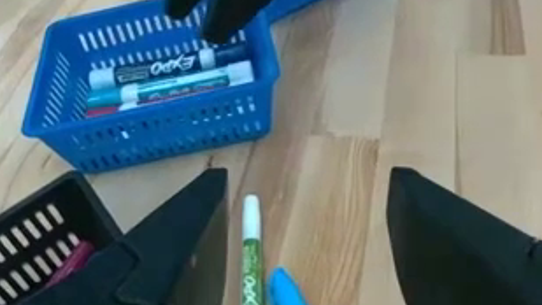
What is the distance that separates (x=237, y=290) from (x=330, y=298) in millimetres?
48

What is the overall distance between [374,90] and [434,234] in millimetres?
298

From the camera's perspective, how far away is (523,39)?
0.382 meters

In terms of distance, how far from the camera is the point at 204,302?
82 millimetres

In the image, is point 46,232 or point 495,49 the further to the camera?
point 495,49

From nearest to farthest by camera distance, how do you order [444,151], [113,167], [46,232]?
[46,232]
[444,151]
[113,167]

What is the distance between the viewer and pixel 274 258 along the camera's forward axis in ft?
1.010

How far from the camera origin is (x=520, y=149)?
0.325 meters

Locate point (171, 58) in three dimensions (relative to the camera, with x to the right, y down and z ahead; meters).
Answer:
(-0.073, -0.068, 0.407)

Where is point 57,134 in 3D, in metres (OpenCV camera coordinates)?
(-0.123, -0.011, 0.323)

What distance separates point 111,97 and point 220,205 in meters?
0.320

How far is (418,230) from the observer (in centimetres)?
9.2

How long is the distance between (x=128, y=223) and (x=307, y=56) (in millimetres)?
171

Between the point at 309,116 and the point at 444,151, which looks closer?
the point at 444,151

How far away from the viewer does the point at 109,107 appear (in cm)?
38.6

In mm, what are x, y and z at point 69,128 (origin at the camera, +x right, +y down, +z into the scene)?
(-115, -14, 320)

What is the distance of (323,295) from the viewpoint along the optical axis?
0.290 metres

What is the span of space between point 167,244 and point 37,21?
0.492 m

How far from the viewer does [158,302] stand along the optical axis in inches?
2.40

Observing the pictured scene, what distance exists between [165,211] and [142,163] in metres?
0.291

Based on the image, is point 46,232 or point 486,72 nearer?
point 46,232

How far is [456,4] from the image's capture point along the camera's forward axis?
1.374ft

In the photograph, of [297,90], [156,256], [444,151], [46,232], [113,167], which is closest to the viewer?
[156,256]
